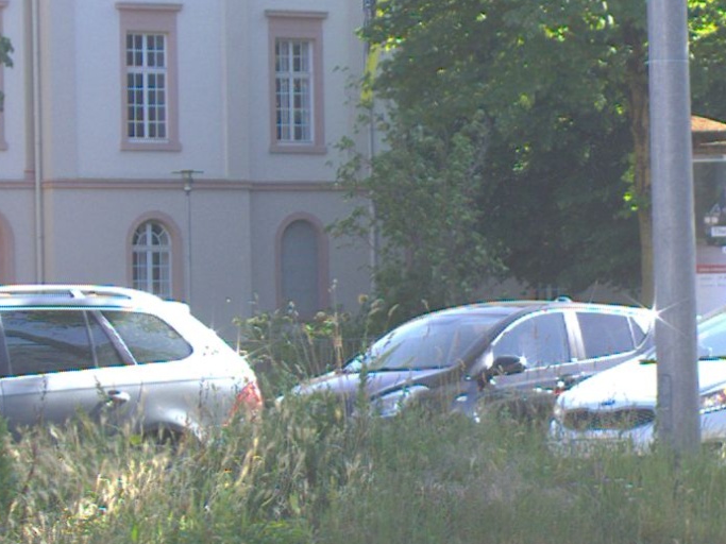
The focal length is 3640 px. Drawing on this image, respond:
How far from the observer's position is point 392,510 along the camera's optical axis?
17.7 m

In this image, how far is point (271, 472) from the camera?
17994mm

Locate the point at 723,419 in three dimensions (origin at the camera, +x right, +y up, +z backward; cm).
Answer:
(199, -81, -2016)

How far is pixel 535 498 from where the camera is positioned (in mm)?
18024

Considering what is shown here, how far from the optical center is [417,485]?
17993 mm

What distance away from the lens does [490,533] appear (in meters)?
17.9

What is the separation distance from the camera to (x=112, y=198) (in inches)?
3097

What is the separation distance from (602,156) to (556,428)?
54648mm

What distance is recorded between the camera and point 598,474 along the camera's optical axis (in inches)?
758

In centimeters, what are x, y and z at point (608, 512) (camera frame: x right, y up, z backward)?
(123, -120, -1834)

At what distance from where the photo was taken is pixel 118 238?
7872 centimetres

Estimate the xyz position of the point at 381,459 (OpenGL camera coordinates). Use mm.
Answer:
(88, -936, -18333)

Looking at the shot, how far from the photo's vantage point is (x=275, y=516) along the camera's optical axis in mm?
17562
